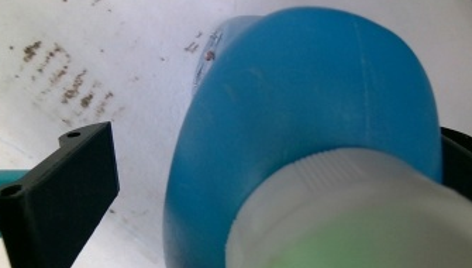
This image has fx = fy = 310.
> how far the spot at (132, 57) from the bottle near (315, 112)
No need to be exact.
0.18 m
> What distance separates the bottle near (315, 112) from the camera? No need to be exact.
0.05 m
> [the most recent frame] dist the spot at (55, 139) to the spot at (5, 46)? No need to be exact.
0.07 m
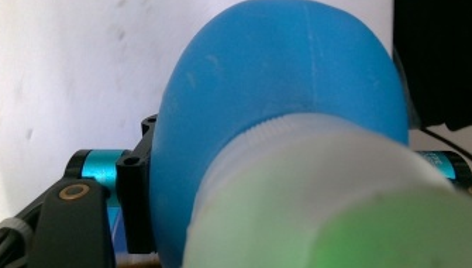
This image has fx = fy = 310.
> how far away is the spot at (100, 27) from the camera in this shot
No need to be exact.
0.31 m
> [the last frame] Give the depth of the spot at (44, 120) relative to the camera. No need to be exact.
0.33 m
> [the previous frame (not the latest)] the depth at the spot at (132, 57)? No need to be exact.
0.20 m
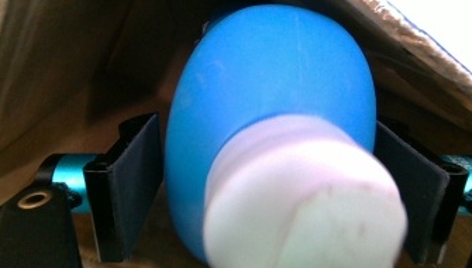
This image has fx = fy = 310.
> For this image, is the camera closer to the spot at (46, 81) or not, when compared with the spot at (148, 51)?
Yes
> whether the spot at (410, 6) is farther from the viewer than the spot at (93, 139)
Yes
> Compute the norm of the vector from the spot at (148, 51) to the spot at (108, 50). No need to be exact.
0.03 m
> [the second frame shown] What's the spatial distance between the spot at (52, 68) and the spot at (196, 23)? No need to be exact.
0.16 m
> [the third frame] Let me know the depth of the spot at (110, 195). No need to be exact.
0.07 m
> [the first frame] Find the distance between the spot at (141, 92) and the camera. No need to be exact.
0.21 m
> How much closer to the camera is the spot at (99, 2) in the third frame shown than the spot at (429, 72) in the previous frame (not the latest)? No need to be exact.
0.23 m
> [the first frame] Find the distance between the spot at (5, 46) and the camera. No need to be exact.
0.19 m
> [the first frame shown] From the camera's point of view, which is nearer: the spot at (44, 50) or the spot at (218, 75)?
The spot at (218, 75)
